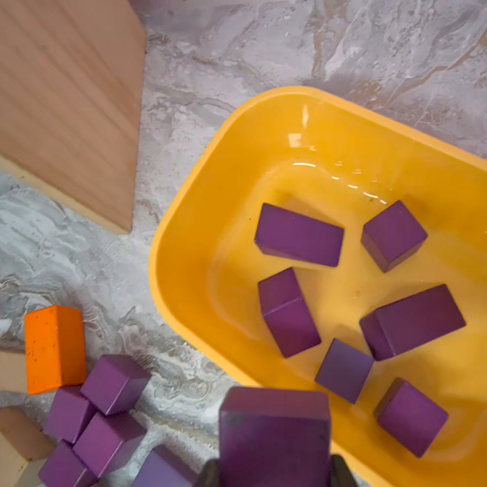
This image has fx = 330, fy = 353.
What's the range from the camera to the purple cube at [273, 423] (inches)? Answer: 3.3 in.
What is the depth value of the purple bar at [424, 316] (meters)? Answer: 0.217 m.
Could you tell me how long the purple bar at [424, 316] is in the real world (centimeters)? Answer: 6.4 cm.
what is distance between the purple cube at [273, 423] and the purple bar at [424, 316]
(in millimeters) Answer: 167 mm.
